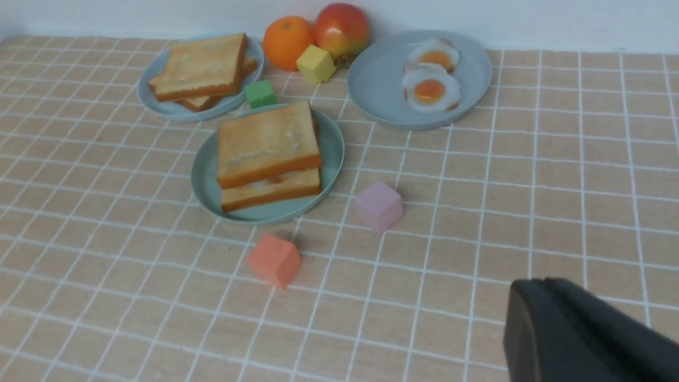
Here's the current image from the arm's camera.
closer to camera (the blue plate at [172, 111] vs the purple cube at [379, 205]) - the purple cube
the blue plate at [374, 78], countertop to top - 0.9 inches
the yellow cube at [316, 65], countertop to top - 1.8 inches
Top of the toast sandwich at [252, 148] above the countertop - 2.1 inches
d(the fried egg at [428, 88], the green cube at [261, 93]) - 8.6 inches
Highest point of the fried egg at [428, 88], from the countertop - 0.8 inches
